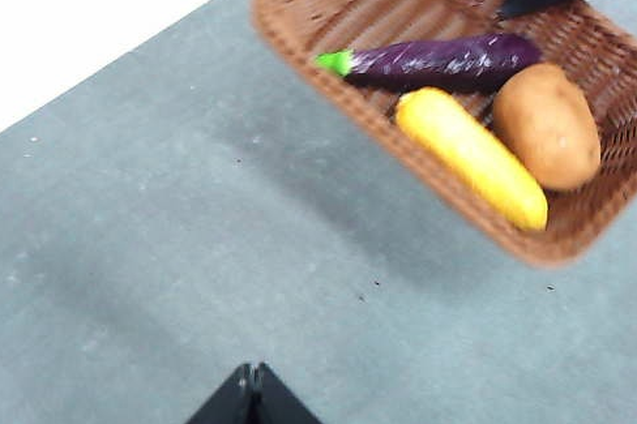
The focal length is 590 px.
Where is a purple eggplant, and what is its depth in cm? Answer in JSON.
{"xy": [439, 63], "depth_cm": 46.6}
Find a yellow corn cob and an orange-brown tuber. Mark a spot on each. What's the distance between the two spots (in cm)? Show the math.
Yellow corn cob: pixel (471, 159), depth ~ 42.4 cm
Orange-brown tuber: pixel (546, 125), depth ~ 42.5 cm
Gap across the image ~ 5.9 cm
Depth gap = 42.5 - 42.4 = 0.1 cm
Total distance = sqrt(gap across the image**2 + depth gap**2) = sqrt(5.9**2 + 0.1**2) = 5.9 cm
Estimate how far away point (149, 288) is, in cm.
63.6
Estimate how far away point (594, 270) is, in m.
0.59
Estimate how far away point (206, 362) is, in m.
0.58
